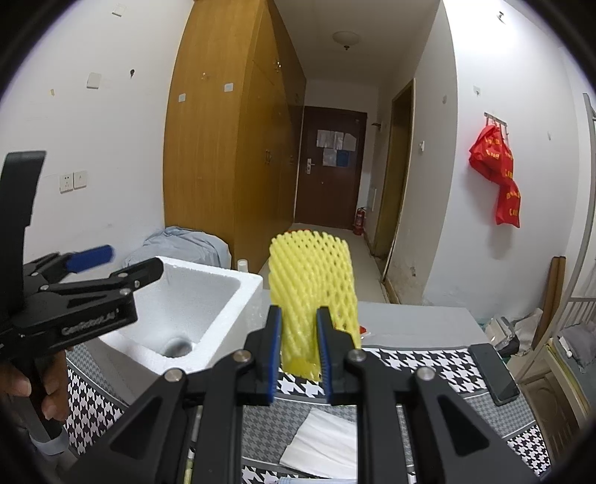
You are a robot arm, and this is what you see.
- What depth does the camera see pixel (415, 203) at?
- 61.8 in
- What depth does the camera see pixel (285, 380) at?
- 12.1 in
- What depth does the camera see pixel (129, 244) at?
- 44.7 in
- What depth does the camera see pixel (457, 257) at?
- 45.3 in
